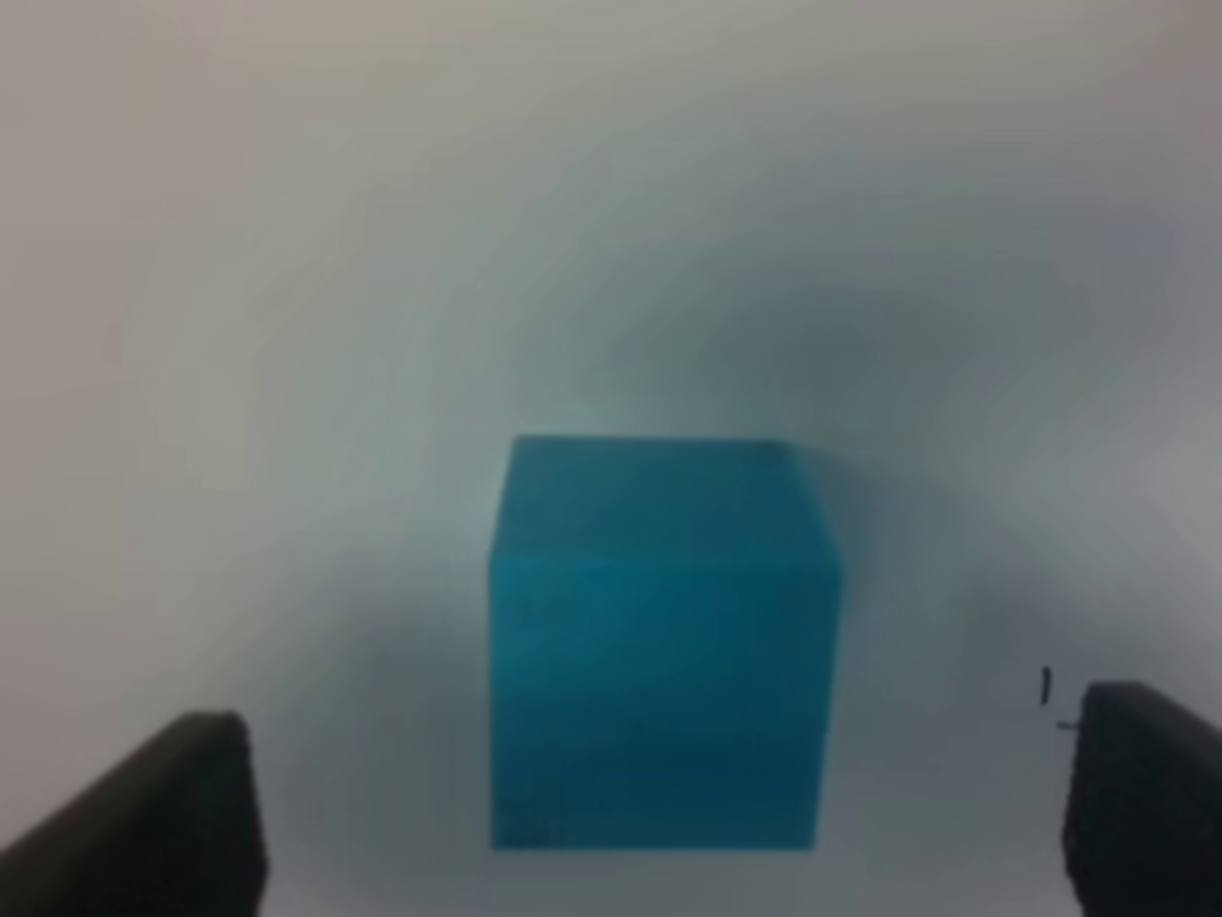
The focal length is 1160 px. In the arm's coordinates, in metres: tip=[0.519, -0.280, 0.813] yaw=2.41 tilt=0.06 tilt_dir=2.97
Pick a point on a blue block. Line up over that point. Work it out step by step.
Blue block: at (663, 574)
Spot straight below the gripper: (628, 685)
Error right in the image ≈ 0.003 m
Error up in the image ≈ 0.013 m
Image right, in the arm's axes = (cos(yaw), sin(yaw)) = (cos(2.41), sin(2.41)) = (-0.744, 0.668)
Image up, in the arm's axes = (-sin(yaw), cos(yaw)) = (-0.668, -0.744)
Move = error right × image right + error up × image up = 0.003 × (-0.744, 0.668) + 0.013 × (-0.668, -0.744) = (-0.011, -0.008) m
Target = tip + move = (0.519, -0.280) + (-0.011, -0.008) = (0.508, -0.288) m
Length of the move = √((-0.011)² + (-0.008)²) = 0.014 m
Lined up before moving (within 0.02 m)? 0.014 < 0.02, so yes
